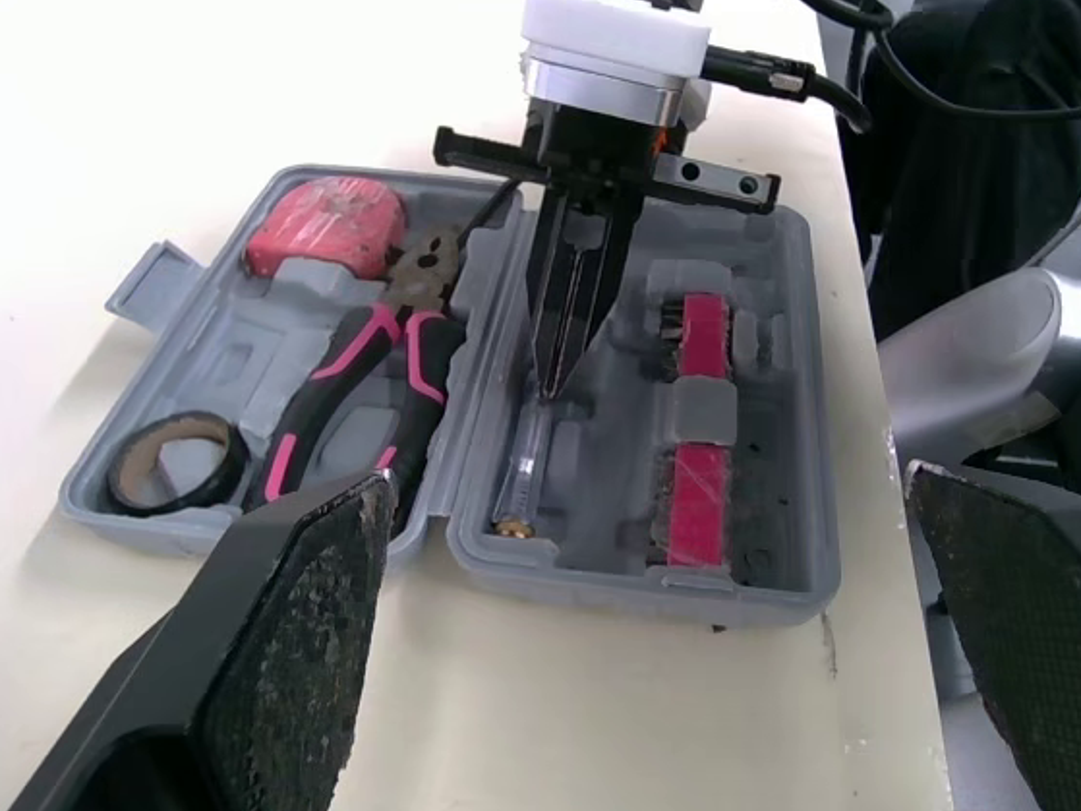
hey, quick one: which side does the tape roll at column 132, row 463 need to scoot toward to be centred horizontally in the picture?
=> right
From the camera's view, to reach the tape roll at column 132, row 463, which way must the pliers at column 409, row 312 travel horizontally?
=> left
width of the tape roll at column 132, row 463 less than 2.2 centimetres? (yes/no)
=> no
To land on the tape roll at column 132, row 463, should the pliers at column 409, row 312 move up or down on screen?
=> down
